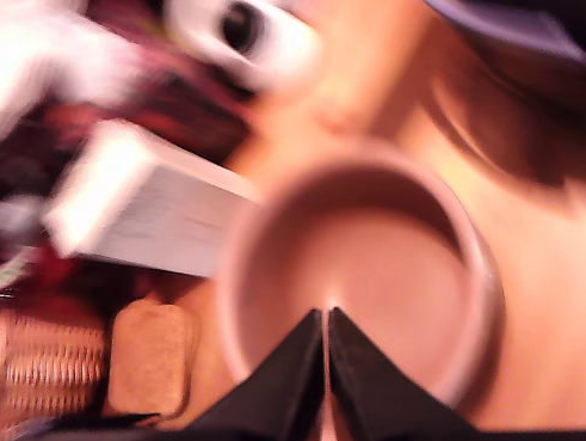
Camera distance of pixel (448,243)? Round it. Approx. 33 centimeters.
Estimate the real-world distance between pixel (288,430) and pixel (285,391). Round it. Approx. 1 centimeter.
Please tell me the depth of pixel (269,400) as seen from the camera. Round it. Approx. 9 centimeters.
Tell me how far into the scene pixel (288,430) sits, measured from the camera. Round it. Approx. 8 centimeters.
How far from pixel (448,243) is pixel (219,412)? Round it. Approx. 26 centimeters.
Please report the distance between the lens and pixel (219,412). Round it. Approx. 9 centimeters.
What's the z-distance of pixel (285,391) from the camera? Round it. Approx. 9 centimeters.
